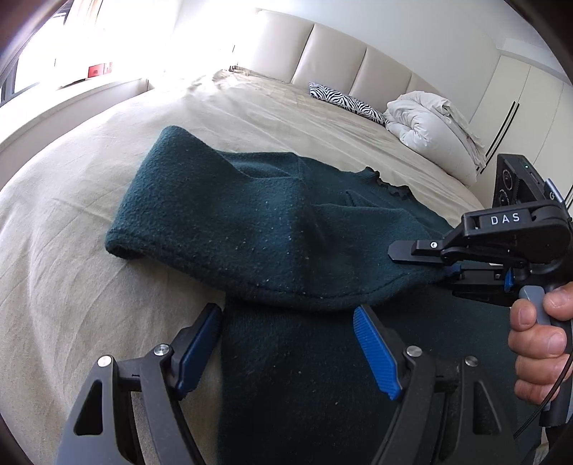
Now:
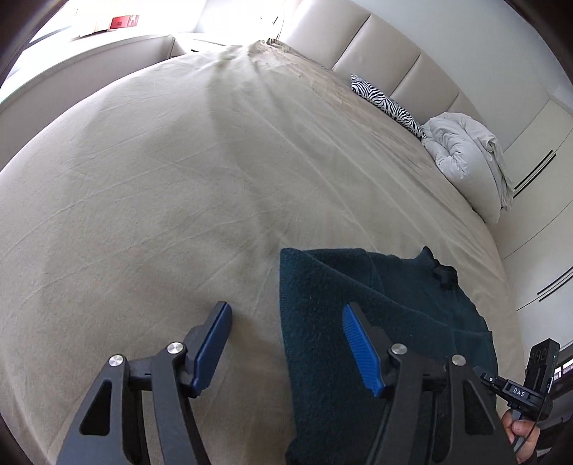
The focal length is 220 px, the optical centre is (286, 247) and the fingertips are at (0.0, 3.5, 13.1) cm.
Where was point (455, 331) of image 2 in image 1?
[423, 226]
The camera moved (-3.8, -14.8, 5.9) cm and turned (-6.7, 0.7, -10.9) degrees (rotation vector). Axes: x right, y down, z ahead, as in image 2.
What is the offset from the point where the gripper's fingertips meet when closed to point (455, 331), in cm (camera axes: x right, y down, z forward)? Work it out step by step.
Same point in image 1: (423, 226)
Lens distortion: too large to triangulate
Estimated depth ≈ 20.8 cm
Right of the camera ≈ 22.1 cm
Down from the camera ≈ 11.0 cm
Offset = (right, down, depth) − fingertips = (22.1, 11.0, 20.8) − (0.0, 3.5, 13.1) = (22.1, 7.5, 7.7) cm
Is that point where the fingertips would close? no
